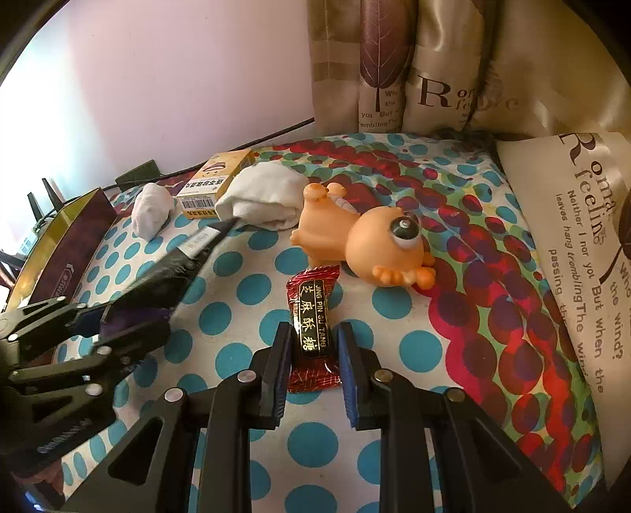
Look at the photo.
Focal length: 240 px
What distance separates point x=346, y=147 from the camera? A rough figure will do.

26 centimetres

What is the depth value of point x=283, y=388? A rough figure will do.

8 centimetres

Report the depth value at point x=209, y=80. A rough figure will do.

22 centimetres

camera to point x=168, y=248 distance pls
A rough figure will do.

19 centimetres

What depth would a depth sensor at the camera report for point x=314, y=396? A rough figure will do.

11 centimetres

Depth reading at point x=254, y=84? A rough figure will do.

24 centimetres

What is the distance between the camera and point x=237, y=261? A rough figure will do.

17 centimetres

